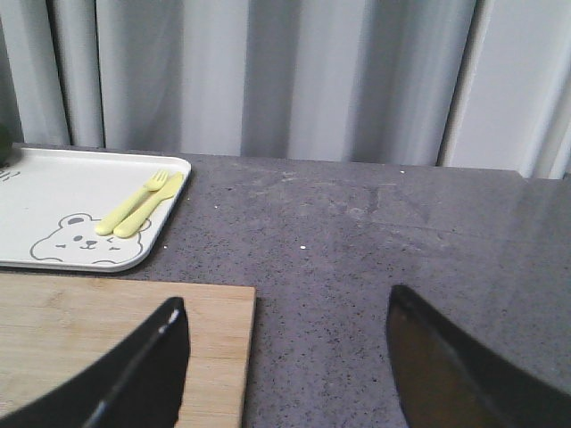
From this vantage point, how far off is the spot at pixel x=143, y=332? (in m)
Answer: 0.093 metres
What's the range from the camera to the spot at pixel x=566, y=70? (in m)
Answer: 0.621 metres
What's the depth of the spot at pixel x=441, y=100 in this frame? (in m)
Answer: 0.675 metres
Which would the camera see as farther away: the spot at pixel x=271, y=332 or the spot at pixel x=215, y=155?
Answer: the spot at pixel x=215, y=155
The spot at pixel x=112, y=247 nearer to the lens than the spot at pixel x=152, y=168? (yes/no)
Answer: yes
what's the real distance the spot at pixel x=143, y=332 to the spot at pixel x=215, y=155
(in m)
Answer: 0.636 metres
